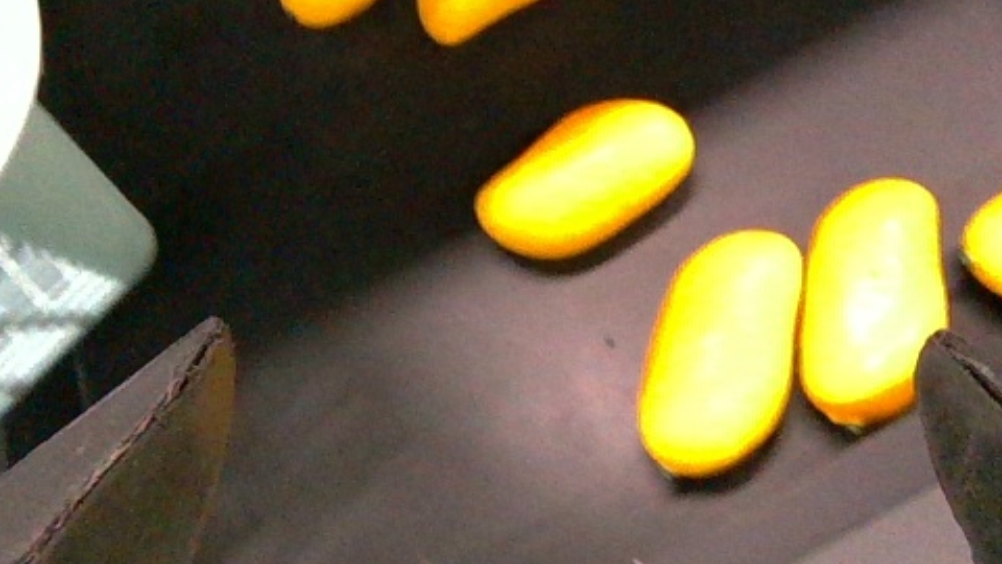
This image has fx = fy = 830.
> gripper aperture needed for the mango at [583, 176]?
6 cm
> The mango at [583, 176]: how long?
11 cm
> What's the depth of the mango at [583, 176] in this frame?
39 cm
